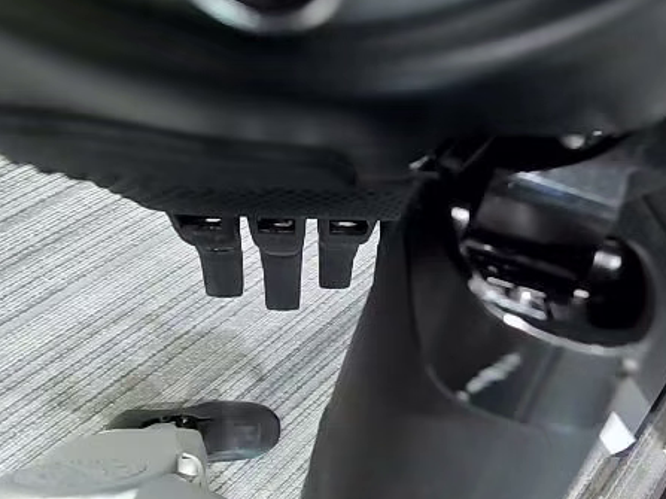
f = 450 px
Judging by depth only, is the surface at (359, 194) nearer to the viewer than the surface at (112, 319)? yes
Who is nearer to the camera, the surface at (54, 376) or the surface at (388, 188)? The surface at (388, 188) is in front.
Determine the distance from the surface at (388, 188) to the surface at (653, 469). Estimated: 909 millimeters.
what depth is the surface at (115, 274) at 579 millimeters.
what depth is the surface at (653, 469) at Its depth is about 713 millimeters.
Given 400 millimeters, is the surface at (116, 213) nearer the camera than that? no
